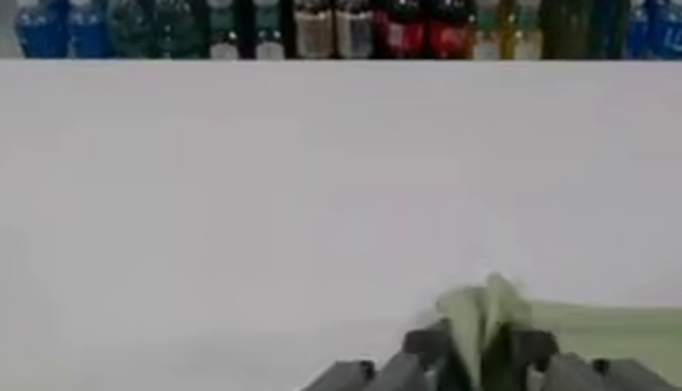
[request] i need the depth for point (515, 234)
Answer in metres. A rough figure will do. Format: JSON
[reply] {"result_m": 0.28}
[request] How far are point (515, 234) and point (521, 76) from each other? Answer in metres. A rough figure will do. Format: JSON
[reply] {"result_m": 0.14}
[request] Estimate the distance between the camera and point (418, 299). Answer in metres. A rough figure will do. Format: JSON
[reply] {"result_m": 0.25}
[request] I want to know how far point (254, 66) is from the camera. Answer in metres. A rough figure will do. Format: JSON
[reply] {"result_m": 0.40}
[request] I need to know which of point (37, 222) and point (521, 76) is farther from the camera. Format: JSON
[reply] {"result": "point (521, 76)"}
[request] How far away from the viewer does point (275, 109) sit? Answer in metres. A rough figure will do. Format: JSON
[reply] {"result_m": 0.36}
